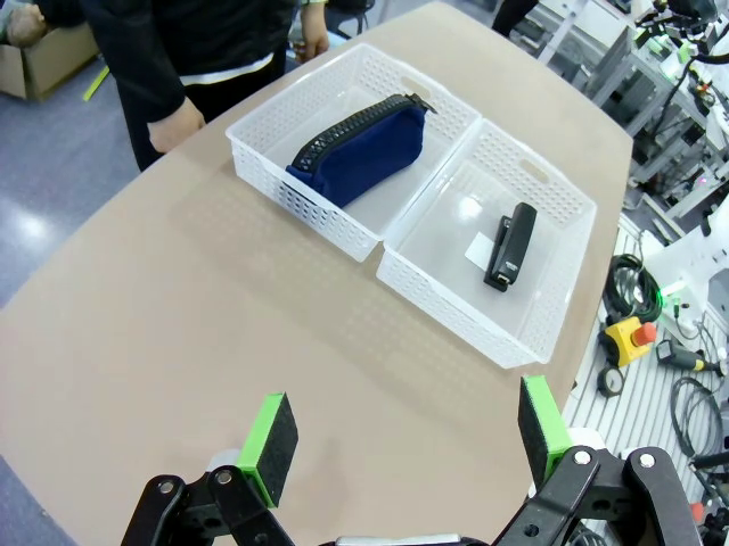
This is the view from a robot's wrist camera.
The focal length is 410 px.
Which one's further back, point <379, 332> or point <519, 195>? Format: JSON
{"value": "point <519, 195>"}
Point <285, 281> and the small white label at pixel <477, 242>: which one is nearer to the camera? Format: JSON
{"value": "point <285, 281>"}
Tell me if point <145, 415> is beyond 23 in from the camera. Format: JSON
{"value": false}
distance from point <31, 258> to the small white label at pixel <477, 242> (inches)? Round it. Format: JSON
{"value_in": 62}
Pick the farther one: point <31, 258> or point <655, 367>. Format: JSON
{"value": "point <31, 258>"}
Are the camera and point <322, 346> separated by more than 10 in? Format: JSON
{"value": true}
